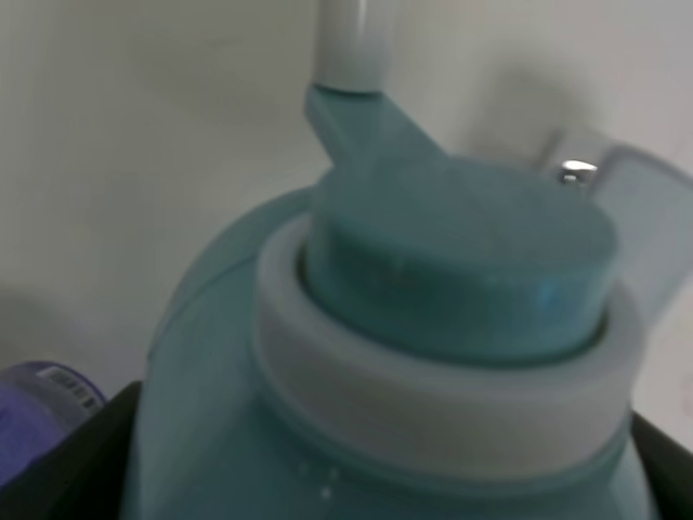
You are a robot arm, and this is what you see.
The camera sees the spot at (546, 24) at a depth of 25.0 centimetres.
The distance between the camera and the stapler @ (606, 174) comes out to 25.2 centimetres.
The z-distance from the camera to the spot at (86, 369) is 27.4 centimetres.
